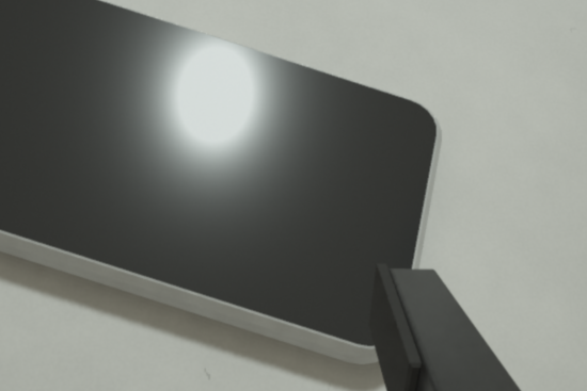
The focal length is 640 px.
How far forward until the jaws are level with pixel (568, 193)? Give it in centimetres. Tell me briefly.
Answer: For the fingertips to be even with pixel (568, 193), the arm must advance 7.0 centimetres.
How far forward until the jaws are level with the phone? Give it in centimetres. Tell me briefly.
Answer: For the fingertips to be even with the phone, the arm must advance 5.7 centimetres.
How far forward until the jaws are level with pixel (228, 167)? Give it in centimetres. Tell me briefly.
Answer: For the fingertips to be even with pixel (228, 167), the arm must advance 5.6 centimetres.
